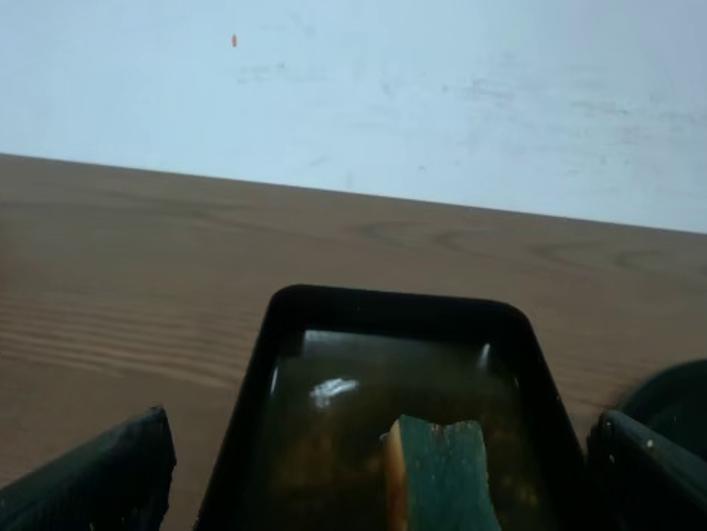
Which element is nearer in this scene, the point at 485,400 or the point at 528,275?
the point at 485,400

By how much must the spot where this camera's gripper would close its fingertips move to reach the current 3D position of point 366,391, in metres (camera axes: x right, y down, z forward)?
(0.004, 0.051, 0.228)

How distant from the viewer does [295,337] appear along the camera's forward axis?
36.6 cm

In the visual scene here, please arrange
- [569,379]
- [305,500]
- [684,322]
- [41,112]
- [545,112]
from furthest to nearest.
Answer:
[41,112], [545,112], [684,322], [569,379], [305,500]

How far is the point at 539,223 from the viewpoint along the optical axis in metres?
0.57

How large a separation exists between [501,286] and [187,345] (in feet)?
0.92

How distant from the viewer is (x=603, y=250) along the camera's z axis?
0.53m

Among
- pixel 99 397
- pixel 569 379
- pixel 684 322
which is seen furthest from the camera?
pixel 684 322

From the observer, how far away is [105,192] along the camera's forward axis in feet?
1.84

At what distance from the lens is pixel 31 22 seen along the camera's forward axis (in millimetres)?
539

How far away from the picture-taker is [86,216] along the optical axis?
0.51 m

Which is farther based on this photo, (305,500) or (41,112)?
(41,112)

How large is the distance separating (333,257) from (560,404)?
26.0cm

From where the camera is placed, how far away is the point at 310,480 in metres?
0.26

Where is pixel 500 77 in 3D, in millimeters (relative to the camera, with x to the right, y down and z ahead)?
(161, -206, 514)

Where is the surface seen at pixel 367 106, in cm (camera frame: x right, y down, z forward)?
(1.7, -18.0, 54.3)

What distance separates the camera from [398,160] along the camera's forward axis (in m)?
0.58

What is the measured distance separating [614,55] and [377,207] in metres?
0.31

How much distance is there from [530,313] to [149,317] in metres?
0.32

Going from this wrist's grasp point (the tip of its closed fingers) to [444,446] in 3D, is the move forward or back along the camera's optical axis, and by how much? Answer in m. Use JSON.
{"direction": "forward", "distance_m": 0.162}

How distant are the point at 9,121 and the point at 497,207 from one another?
2.003ft

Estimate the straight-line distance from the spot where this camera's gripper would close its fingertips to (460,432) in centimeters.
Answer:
18.7

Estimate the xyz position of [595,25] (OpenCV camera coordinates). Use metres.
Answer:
(0.252, -0.249, 0.480)

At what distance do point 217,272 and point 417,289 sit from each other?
0.18m

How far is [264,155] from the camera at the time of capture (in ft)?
1.93

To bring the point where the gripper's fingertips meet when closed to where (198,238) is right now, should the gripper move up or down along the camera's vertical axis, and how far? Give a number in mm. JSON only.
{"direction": "up", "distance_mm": 61}

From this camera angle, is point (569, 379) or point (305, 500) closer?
point (305, 500)
